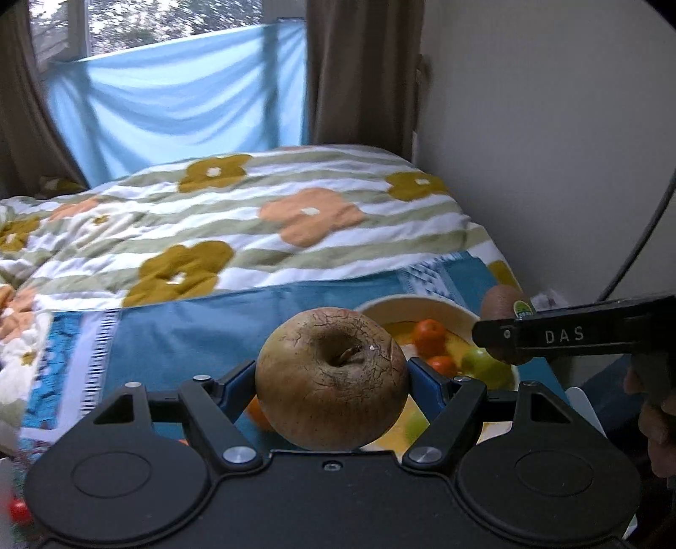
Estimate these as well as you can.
Question: Is the wrinkled brown apple at (332, 376) nearer to the point the photo was taken from than the surface at (333, 123)? Reply YES or NO.
Answer: YES

Question: How far does the surface at (272, 198) lie from the point of view of this shot (millimetres)? No need to be exact. Write numbers in words.
Answer: nine hundred fifty-five millimetres

Question: closer one? the surface at (384, 118) / the surface at (102, 259)
Answer: the surface at (102, 259)

Question: how much farther is the surface at (160, 205) compared to the surface at (319, 456)
Use millimetres. No need to be exact. Write numbers in words.
Answer: eight hundred eighty-eight millimetres

